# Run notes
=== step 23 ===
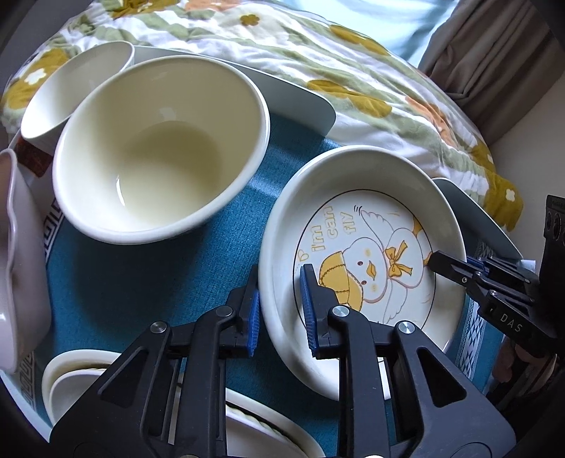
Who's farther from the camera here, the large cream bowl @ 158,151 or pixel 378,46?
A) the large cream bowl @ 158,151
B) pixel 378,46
B
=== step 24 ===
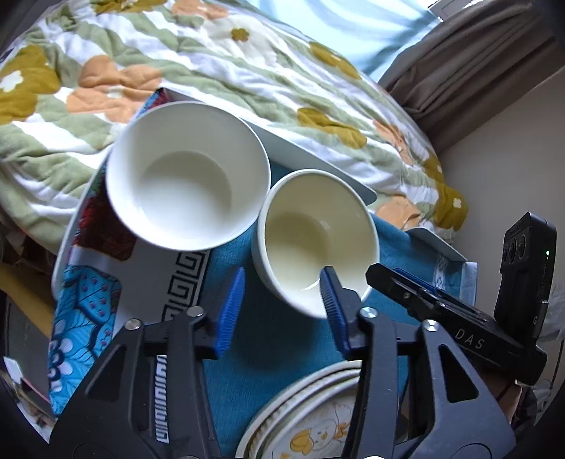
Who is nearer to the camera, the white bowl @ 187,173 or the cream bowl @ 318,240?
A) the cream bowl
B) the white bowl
B
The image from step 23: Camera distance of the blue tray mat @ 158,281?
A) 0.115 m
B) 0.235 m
A
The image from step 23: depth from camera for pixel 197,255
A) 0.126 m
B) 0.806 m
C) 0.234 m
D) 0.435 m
A
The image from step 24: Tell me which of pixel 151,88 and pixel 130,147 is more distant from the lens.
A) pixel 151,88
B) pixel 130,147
A
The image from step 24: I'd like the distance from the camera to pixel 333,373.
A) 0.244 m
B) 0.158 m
B
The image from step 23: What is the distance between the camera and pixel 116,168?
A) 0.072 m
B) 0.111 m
B
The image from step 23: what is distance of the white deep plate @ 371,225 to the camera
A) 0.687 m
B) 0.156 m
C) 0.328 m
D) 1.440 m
B
